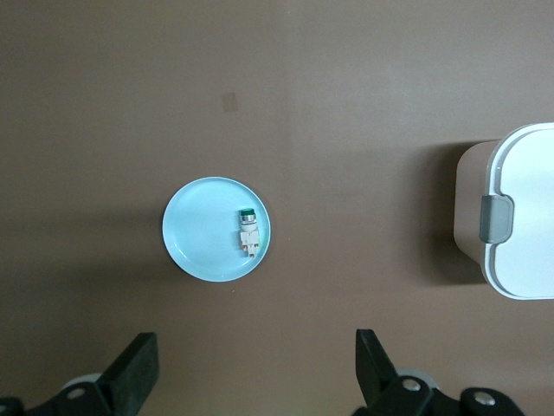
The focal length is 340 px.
Prompt: Assuming grippers parked at each side edge of the image and the closer one picks things up, will the right gripper pick up the grey latch?
Response: yes

Prompt: If a slot were just wide enough for the plate at <196, 230> to pass through, could the grey latch pass through it too?
Response: yes

